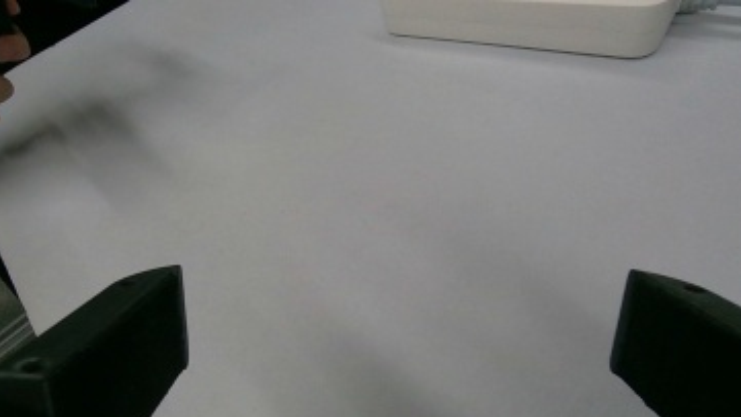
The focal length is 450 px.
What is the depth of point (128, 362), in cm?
6.9
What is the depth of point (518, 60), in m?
0.248
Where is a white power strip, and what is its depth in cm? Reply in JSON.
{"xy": [610, 27], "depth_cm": 22.5}
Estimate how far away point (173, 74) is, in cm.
36.0
